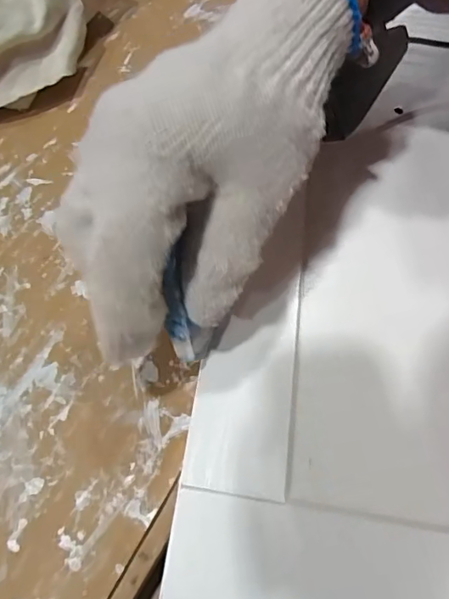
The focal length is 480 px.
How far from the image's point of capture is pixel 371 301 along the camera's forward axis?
0.22m

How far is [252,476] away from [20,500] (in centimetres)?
8.7

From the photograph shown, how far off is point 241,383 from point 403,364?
7.2cm

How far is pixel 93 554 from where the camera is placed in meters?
0.19

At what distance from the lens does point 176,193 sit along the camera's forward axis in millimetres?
139

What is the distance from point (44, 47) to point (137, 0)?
10.7 cm

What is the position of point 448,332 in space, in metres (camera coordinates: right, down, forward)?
(0.100, 0.012, 0.220)

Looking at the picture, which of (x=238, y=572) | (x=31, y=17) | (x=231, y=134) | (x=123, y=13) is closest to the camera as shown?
(x=231, y=134)

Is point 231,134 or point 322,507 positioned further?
point 322,507

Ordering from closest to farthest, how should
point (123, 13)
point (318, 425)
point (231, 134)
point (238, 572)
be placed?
point (231, 134) → point (238, 572) → point (318, 425) → point (123, 13)

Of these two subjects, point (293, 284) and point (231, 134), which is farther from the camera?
point (293, 284)

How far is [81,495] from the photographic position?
198 mm

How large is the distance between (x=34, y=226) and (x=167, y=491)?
5.53 inches

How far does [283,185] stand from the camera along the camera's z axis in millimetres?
155

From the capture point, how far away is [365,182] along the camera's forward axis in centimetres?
24.9

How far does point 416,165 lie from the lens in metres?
0.26

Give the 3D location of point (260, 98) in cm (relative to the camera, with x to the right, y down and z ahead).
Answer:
(1.1, -6.2, 14.0)

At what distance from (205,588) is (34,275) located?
147mm

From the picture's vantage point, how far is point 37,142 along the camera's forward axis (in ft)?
0.88

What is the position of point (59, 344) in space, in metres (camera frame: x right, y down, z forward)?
(-0.073, 0.018, 0.220)

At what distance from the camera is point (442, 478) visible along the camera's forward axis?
20.0 centimetres

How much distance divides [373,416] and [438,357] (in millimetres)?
40

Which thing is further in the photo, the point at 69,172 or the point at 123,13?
the point at 123,13
